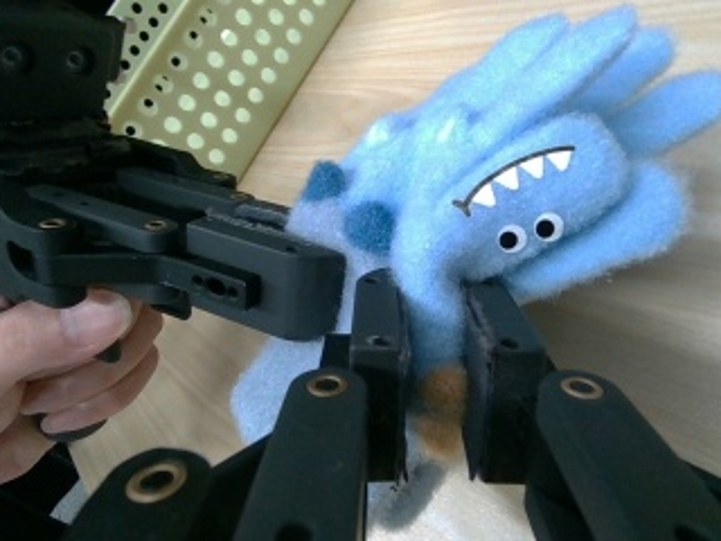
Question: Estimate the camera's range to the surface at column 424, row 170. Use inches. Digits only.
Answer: 3.8

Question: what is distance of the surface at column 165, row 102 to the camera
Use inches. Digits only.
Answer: 10.7

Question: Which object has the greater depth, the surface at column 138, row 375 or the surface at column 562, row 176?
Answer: surface at column 138, row 375

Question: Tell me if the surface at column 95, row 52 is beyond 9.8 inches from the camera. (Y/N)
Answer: N

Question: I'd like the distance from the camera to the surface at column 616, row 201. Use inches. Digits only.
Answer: 3.2

